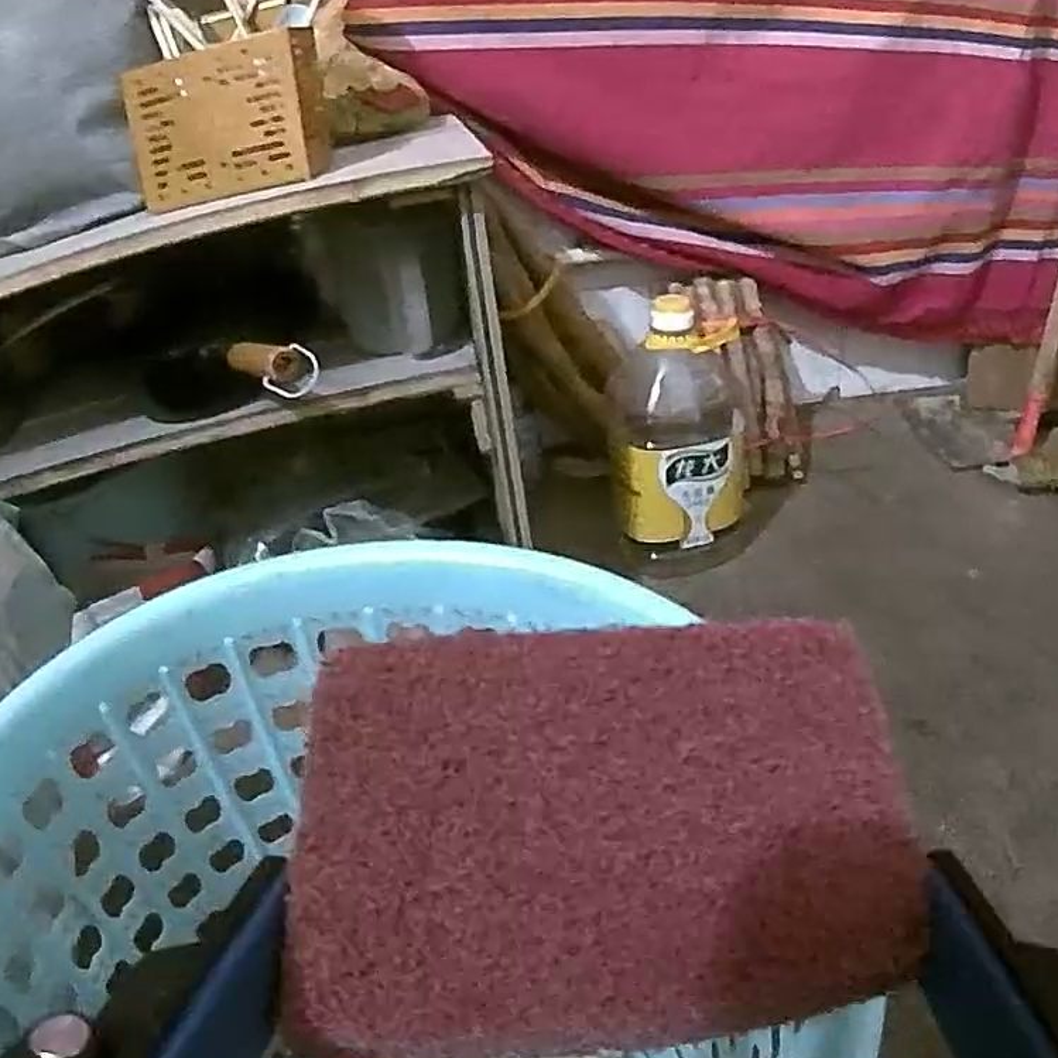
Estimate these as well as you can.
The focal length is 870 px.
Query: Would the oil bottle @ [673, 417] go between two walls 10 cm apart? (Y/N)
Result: N
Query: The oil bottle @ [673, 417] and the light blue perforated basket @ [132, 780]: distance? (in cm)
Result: 82.0 cm
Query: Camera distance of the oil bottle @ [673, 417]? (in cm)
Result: 98.4 cm
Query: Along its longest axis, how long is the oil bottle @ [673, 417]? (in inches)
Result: 12.1 in
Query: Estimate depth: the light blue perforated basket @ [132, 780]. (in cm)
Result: 25.4 cm
